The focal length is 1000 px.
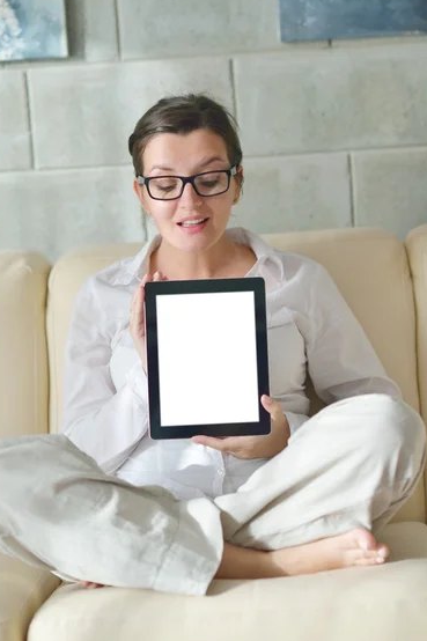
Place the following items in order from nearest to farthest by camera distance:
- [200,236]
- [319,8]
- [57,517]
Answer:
[57,517] → [200,236] → [319,8]

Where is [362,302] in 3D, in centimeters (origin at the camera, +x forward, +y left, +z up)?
(188, -28, 3)

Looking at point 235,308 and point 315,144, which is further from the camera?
point 315,144

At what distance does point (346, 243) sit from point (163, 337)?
0.53 m

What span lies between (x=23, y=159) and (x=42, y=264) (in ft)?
1.13

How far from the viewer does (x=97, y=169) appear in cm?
222

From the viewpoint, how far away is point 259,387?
154 centimetres

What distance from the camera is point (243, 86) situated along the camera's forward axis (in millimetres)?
2189

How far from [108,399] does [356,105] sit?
0.90 m

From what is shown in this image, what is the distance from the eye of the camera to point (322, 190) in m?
2.21

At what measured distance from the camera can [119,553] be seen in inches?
52.8

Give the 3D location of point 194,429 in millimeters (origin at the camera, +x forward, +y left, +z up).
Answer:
(1534, 28, -168)

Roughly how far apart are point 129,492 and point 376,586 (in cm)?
37

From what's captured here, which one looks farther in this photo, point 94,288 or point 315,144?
point 315,144

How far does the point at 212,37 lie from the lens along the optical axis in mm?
2177

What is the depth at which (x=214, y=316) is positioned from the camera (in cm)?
155

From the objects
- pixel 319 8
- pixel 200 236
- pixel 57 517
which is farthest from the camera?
pixel 319 8

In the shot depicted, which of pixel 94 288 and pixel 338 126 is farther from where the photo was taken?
pixel 338 126

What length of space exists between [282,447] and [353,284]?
0.42m

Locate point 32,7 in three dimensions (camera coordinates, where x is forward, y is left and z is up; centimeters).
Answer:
(215, 39, 68)

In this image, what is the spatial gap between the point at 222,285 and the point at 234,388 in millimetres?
160

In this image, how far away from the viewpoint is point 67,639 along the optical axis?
4.15 ft

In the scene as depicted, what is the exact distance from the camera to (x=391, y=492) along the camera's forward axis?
4.65ft
